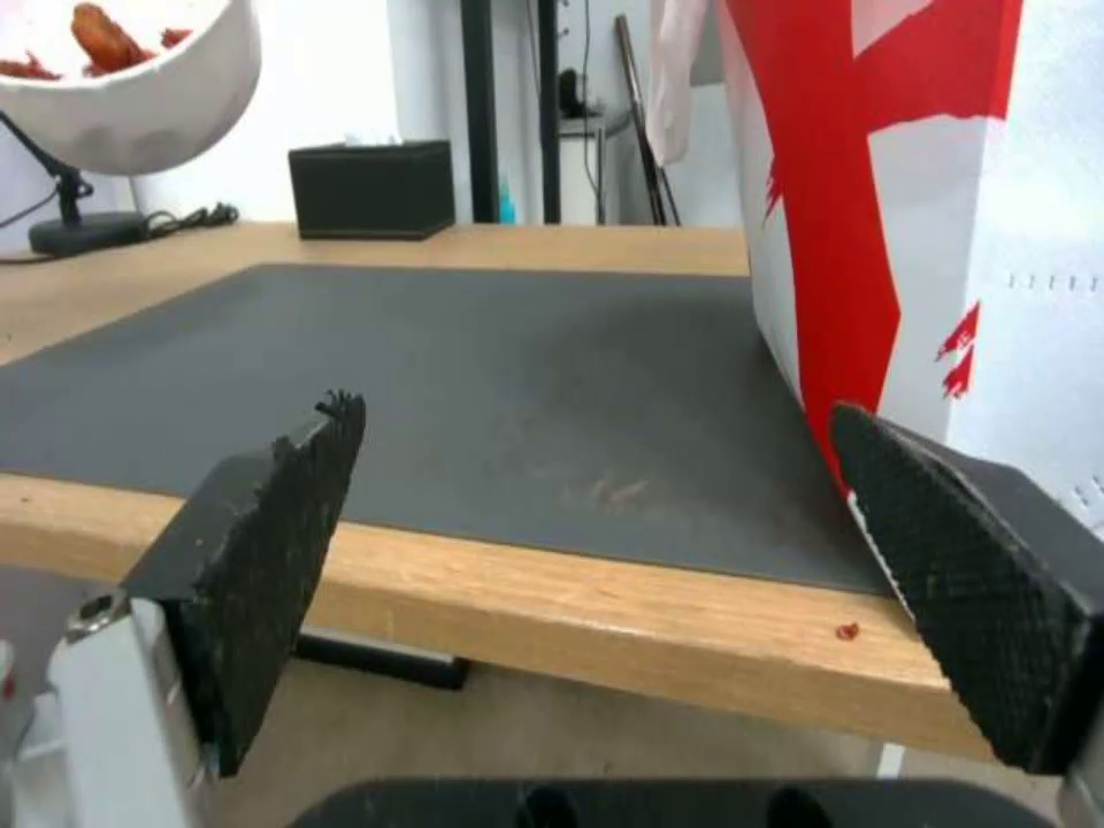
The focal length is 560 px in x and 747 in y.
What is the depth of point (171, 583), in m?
0.071
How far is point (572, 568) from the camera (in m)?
0.256
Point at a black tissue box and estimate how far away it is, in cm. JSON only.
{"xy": [372, 189], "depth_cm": 79.1}
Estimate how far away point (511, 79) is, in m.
1.421
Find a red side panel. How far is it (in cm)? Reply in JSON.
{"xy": [851, 184], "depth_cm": 20.7}
